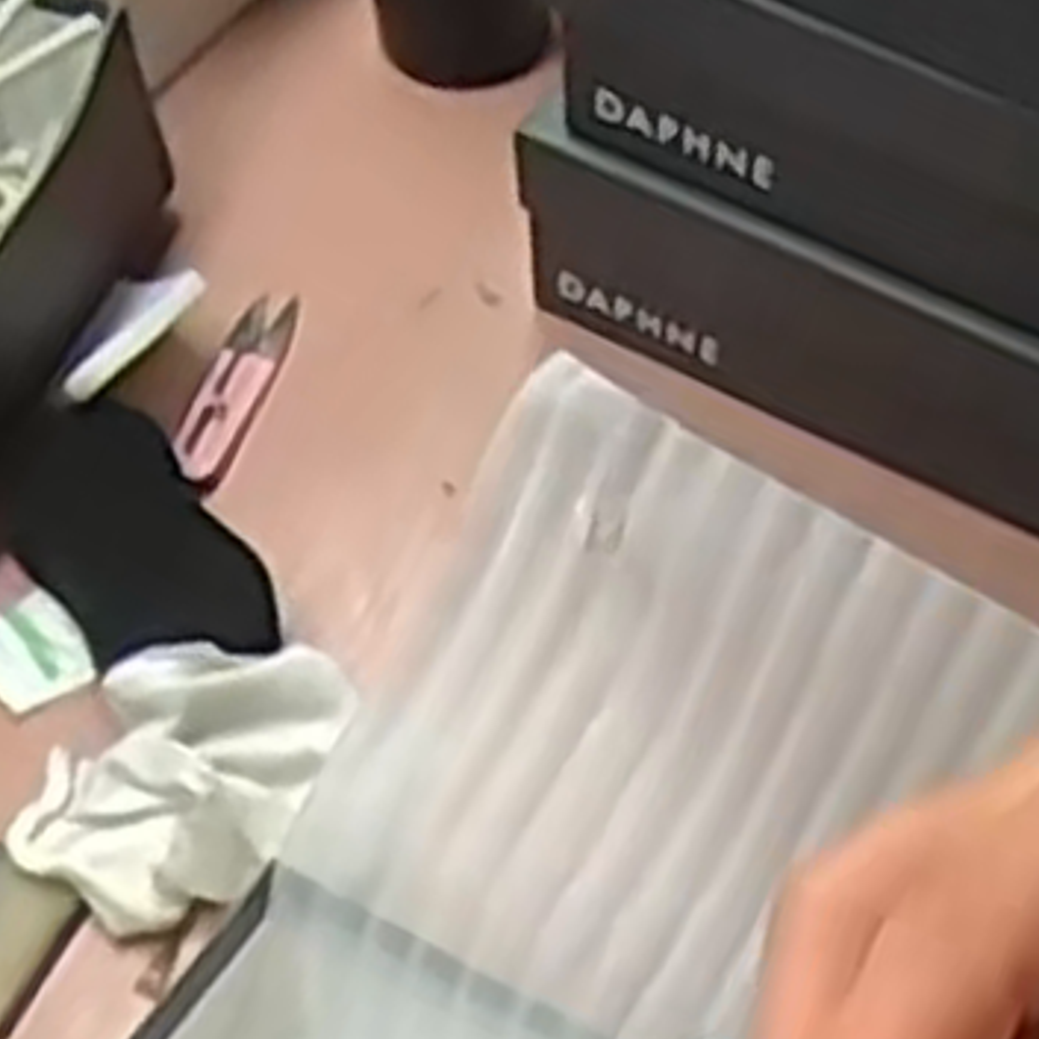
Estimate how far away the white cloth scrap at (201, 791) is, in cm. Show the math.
Edges: (306, 646), (105, 935)
Actual span ≈ 11.8 cm
Span in pixels = √((306 - 105)² + (935 - 646)²) = 352 px
Focal length ≈ 2090 px
Depth = focal length · actual span / span in pixels = 2090 · 11.8 / 352 = 70.1 cm
